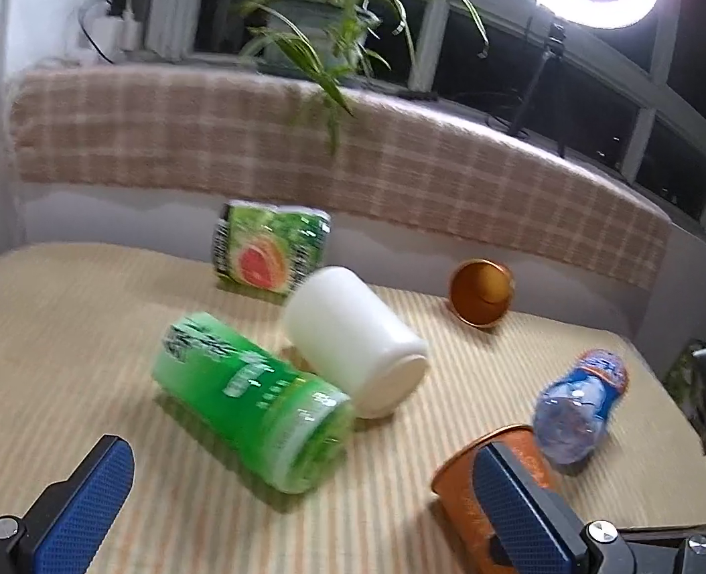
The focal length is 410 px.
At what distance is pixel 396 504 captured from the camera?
231 mm

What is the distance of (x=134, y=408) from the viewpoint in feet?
0.772

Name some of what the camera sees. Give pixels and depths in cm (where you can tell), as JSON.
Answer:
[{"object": "orange cup", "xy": [471, 505]}, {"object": "green bottle", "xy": [254, 410], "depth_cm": 19.9}, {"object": "striped cloth", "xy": [177, 572], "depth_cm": 15.6}]

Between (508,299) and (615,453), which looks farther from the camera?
(508,299)

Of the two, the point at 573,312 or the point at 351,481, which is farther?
the point at 573,312

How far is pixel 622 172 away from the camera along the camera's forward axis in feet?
4.313

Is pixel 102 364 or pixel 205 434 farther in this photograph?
pixel 102 364

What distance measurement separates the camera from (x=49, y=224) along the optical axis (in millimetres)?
408

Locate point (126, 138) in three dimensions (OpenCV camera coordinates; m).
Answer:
(-0.238, -0.167, 0.378)

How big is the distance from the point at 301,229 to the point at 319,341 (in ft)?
0.383

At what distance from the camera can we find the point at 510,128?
532 mm

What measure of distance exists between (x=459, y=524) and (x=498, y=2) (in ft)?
4.327

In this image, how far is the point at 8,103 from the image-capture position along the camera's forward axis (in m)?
0.312

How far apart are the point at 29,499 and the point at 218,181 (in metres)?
0.358

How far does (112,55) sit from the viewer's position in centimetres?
47.6

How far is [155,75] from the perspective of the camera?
1.165 feet

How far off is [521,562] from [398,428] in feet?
0.714

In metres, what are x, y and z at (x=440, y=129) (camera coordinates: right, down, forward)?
(0.099, -0.172, 0.424)
